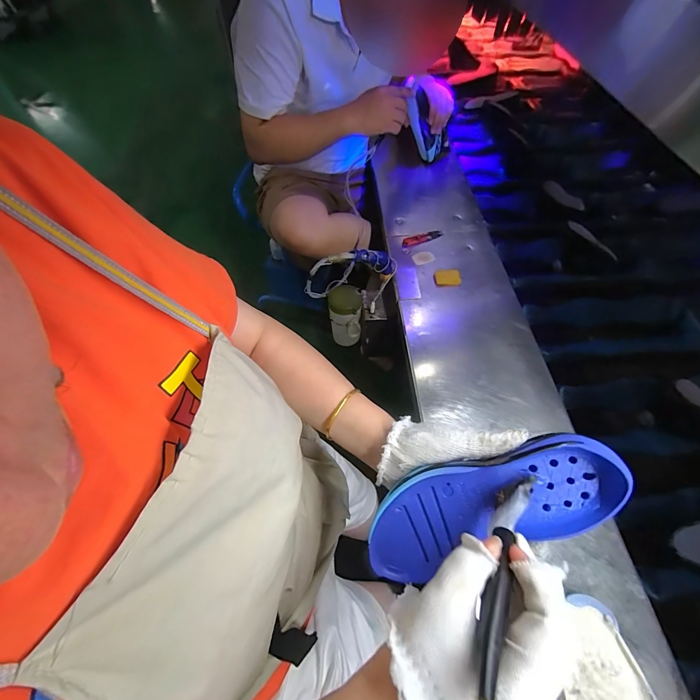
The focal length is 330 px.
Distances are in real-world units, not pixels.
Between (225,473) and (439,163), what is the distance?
0.994 m

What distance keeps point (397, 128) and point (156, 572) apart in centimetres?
85.0

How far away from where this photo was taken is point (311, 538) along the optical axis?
37.7 centimetres

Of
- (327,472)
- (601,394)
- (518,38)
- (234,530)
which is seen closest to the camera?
(234,530)

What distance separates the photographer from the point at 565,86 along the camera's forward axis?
1.267 m

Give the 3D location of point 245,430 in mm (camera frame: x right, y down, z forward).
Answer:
(-65, 50, 207)

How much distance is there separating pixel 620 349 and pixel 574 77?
3.936 feet

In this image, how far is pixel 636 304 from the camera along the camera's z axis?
73.5 centimetres

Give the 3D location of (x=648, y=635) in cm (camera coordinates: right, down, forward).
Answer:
(35.6, 34.0, 39.9)

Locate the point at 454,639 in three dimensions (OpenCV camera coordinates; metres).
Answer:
(0.060, 0.167, 0.193)

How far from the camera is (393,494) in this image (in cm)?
30.4

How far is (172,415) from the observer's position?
0.697 feet

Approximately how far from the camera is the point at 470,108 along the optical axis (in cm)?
122.7

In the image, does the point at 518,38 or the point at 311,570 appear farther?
the point at 518,38

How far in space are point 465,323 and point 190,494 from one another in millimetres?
590

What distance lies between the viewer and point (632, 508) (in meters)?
0.530

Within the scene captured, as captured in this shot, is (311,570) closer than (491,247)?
Yes

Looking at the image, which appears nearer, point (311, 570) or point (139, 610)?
point (139, 610)

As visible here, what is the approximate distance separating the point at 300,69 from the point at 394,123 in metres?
0.240

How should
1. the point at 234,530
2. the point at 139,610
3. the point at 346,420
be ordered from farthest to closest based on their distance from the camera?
the point at 346,420 > the point at 234,530 > the point at 139,610

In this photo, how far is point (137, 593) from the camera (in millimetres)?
159

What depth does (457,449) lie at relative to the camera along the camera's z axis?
296 mm

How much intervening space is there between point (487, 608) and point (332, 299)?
0.604m
